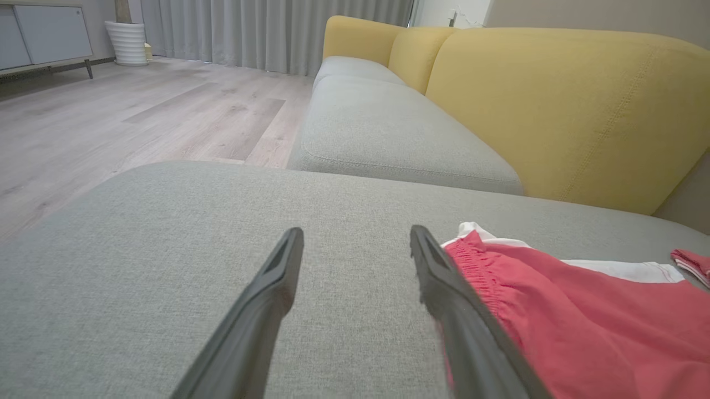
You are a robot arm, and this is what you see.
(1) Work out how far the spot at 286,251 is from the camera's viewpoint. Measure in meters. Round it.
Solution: 0.09 meters.
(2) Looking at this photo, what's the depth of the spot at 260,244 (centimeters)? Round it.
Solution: 26 centimeters.
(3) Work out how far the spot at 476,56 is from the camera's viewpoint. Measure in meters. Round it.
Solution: 1.01 meters.
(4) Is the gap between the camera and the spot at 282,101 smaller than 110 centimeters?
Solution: No.
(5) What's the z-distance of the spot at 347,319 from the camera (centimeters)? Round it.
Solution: 20 centimeters.
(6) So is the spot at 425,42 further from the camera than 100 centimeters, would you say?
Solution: Yes.
